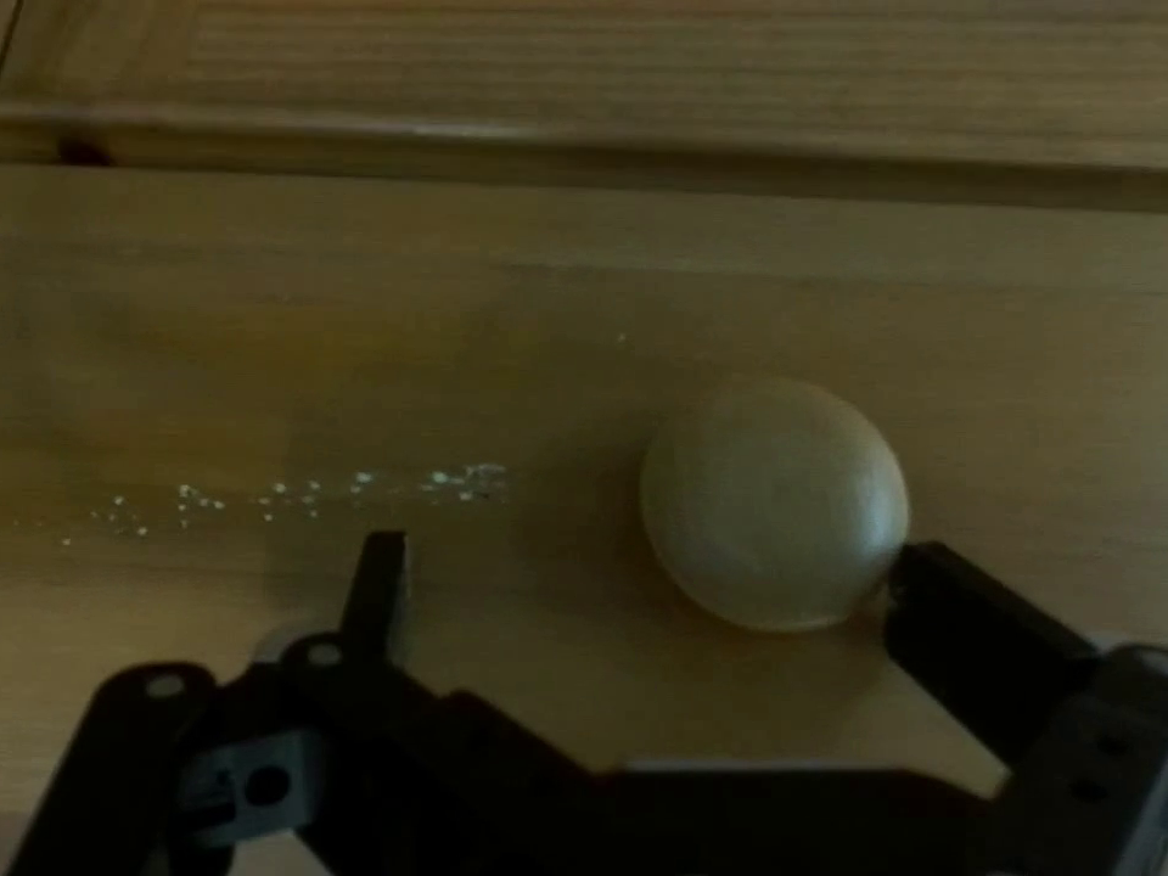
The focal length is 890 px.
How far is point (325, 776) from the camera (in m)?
0.117
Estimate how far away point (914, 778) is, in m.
0.095
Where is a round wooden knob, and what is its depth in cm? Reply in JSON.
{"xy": [770, 504], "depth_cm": 15.0}
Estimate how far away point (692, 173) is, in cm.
22.1
